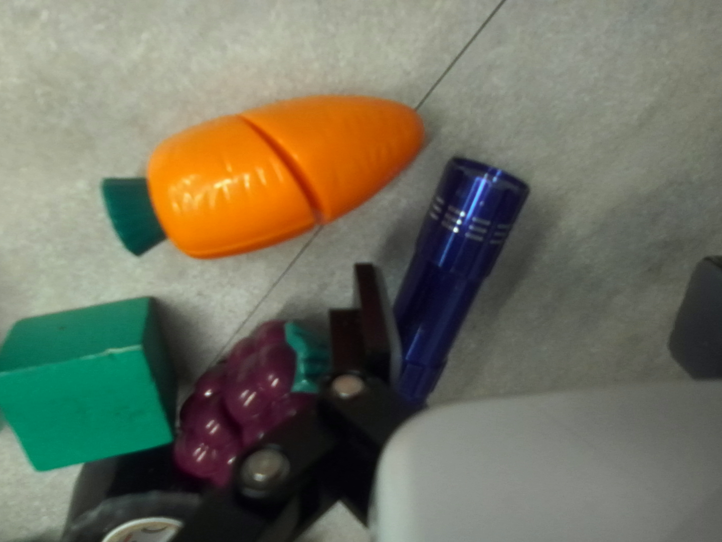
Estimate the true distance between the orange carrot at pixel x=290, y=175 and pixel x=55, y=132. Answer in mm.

62

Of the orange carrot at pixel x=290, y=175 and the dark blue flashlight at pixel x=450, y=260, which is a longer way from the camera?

dark blue flashlight

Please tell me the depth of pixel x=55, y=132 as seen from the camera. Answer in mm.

131

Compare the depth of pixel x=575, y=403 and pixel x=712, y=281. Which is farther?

pixel x=712, y=281

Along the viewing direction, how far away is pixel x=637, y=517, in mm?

66

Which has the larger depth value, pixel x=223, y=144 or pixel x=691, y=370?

pixel x=691, y=370

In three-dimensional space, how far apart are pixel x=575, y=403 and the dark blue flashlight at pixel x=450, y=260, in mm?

73

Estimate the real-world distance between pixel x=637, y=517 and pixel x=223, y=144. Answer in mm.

102

